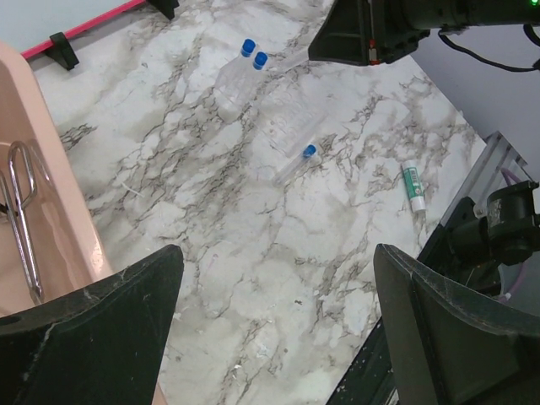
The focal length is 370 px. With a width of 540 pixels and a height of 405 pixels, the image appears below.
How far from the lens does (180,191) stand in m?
0.402

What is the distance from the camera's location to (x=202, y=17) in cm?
50.5

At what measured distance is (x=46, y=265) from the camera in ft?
1.065

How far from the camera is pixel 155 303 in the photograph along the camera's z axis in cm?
12.0

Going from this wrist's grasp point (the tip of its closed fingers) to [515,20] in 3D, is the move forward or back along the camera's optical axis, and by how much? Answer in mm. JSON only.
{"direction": "forward", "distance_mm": 68}

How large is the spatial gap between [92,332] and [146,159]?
338 millimetres

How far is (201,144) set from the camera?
43.2 cm

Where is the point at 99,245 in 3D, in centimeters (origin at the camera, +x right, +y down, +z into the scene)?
(-9.7, 2.5, 21.5)

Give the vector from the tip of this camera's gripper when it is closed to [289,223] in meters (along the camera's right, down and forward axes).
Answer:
(0.020, 0.004, 0.292)

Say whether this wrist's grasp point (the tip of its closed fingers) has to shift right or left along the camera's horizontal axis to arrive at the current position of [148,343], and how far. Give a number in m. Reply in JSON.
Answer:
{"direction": "left", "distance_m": 0.041}

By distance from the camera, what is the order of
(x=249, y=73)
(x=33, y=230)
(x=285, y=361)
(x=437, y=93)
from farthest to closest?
(x=437, y=93) → (x=249, y=73) → (x=285, y=361) → (x=33, y=230)

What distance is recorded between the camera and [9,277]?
12.32 inches

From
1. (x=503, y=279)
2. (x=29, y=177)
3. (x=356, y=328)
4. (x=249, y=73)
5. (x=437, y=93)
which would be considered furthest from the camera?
(x=437, y=93)

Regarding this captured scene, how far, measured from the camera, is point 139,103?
42.1 centimetres

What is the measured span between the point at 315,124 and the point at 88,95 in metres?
0.280

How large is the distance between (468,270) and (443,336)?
51.7 centimetres

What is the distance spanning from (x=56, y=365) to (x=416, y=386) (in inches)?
3.44

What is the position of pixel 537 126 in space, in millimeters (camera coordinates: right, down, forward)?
(498, -143, 641)

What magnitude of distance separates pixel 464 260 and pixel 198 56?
1.524ft

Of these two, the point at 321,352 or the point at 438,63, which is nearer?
the point at 321,352

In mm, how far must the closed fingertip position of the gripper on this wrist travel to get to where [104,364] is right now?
76

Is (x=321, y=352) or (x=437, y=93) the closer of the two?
(x=321, y=352)

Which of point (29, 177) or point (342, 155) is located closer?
point (29, 177)

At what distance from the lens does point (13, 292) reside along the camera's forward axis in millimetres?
310

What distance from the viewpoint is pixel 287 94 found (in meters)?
0.513

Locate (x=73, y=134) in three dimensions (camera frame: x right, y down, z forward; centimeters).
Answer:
(-19.5, -6.8, 38.0)

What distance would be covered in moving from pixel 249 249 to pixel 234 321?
7.8 centimetres
